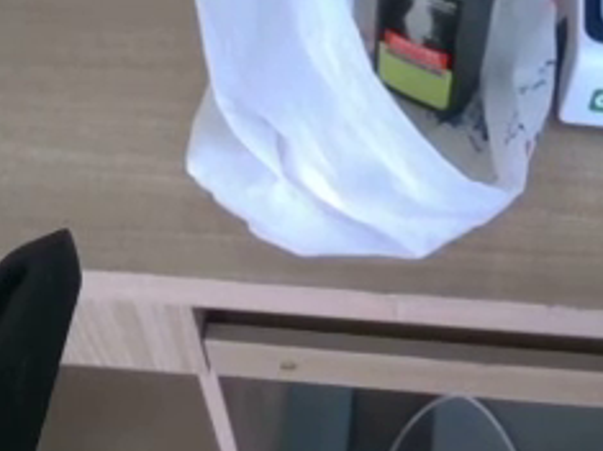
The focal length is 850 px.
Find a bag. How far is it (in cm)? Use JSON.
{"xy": [350, 180], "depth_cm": 39.6}
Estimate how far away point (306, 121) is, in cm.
39.2
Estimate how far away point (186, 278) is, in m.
0.45
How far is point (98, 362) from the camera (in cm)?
57.7
